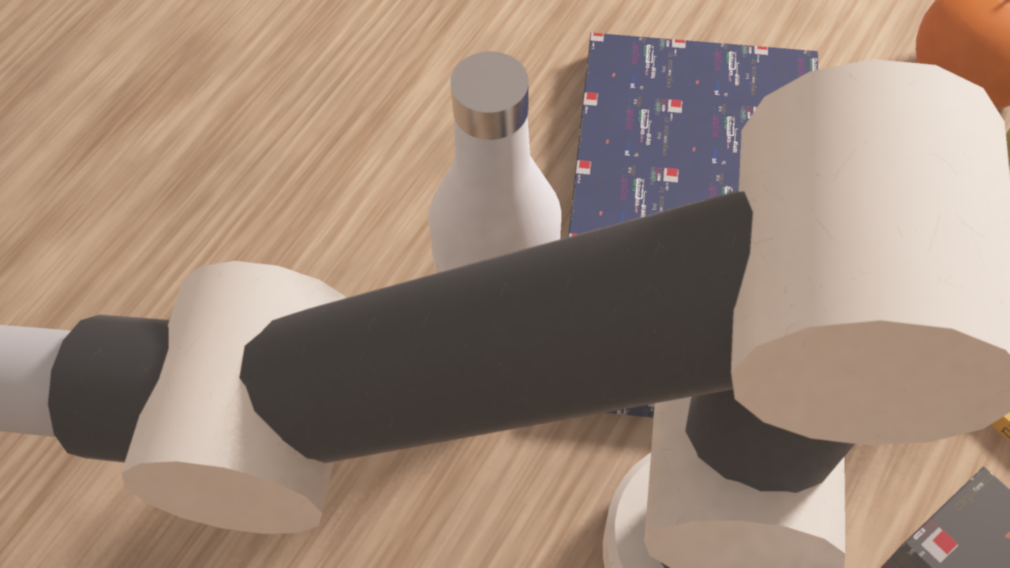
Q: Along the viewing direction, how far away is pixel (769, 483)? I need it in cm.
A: About 41.4 centimetres.
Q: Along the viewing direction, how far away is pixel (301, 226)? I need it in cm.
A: About 68.8 centimetres.
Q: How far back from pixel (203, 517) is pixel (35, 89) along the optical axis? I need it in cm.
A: About 27.9 centimetres.
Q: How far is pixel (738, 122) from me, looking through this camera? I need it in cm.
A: About 69.3 centimetres.
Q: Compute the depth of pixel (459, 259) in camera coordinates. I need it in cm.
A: About 51.1 centimetres.
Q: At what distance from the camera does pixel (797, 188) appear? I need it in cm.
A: About 31.4 centimetres.
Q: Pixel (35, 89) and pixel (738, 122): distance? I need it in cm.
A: About 44.2 centimetres.
